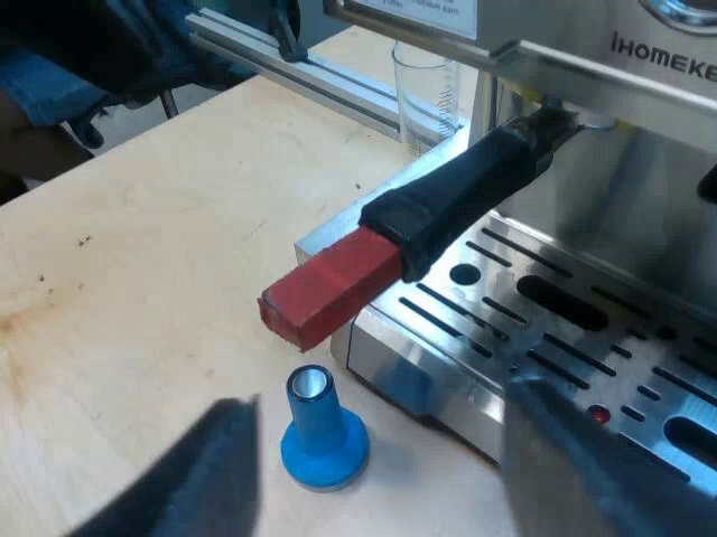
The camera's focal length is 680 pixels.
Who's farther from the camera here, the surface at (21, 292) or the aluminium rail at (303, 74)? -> The aluminium rail at (303, 74), I'd say.
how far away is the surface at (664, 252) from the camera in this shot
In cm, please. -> It's 38 cm away.
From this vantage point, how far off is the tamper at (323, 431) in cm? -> About 36 cm from the camera.
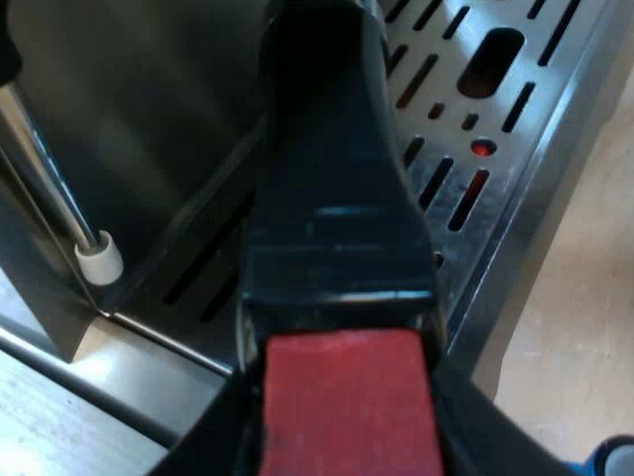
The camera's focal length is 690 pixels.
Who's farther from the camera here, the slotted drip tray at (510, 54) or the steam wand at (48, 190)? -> The slotted drip tray, I'd say.
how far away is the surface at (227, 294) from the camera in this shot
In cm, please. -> It's 26 cm away.
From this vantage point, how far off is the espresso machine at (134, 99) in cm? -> About 22 cm from the camera.
